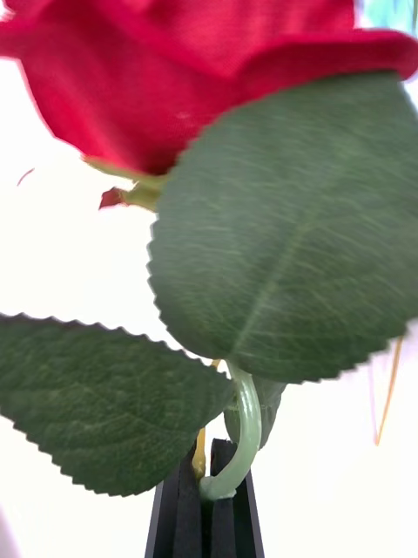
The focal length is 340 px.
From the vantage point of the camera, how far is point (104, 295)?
0.231m

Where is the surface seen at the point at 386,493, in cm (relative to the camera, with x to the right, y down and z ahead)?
(12.1, 14.5, 22.8)

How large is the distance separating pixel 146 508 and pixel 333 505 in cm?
13.1

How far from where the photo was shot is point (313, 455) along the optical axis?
0.754 feet

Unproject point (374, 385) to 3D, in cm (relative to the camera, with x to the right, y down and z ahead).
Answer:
(11.0, 7.0, 22.3)

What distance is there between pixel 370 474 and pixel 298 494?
50 mm

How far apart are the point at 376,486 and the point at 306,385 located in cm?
8.4

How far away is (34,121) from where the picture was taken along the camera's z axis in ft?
0.739

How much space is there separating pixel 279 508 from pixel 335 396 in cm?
9.0

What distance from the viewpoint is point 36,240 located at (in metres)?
0.232

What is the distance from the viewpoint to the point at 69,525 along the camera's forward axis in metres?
0.248

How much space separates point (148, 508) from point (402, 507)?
0.175 metres

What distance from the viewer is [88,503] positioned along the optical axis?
24.5 centimetres

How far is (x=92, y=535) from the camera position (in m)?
0.247

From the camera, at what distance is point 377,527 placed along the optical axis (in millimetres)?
230

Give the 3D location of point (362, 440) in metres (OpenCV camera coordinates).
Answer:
(0.104, 0.108, 0.226)

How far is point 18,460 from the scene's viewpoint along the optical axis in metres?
0.247

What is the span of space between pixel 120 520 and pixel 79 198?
231 millimetres
